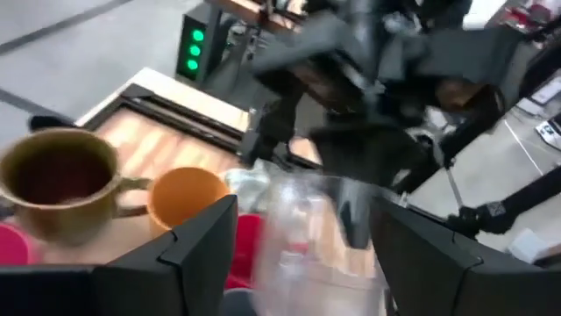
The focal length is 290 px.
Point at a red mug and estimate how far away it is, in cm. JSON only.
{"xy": [248, 232], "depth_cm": 33.8}
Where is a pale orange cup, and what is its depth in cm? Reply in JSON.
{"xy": [188, 189], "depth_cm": 32.0}
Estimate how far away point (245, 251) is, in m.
0.341
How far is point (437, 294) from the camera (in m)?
0.067
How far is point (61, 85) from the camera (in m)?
1.705
